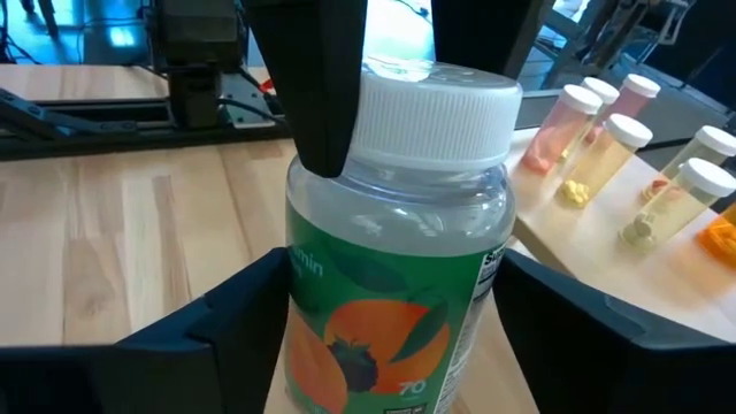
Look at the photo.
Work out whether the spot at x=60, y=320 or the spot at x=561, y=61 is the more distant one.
The spot at x=561, y=61
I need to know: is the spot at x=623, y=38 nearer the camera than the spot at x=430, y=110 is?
Nope
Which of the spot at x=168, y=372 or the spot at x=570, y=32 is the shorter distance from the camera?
The spot at x=168, y=372
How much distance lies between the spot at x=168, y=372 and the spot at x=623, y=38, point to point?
376.4cm
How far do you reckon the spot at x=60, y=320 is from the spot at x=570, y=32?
334.1cm
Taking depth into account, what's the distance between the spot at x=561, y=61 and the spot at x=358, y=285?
335.5cm
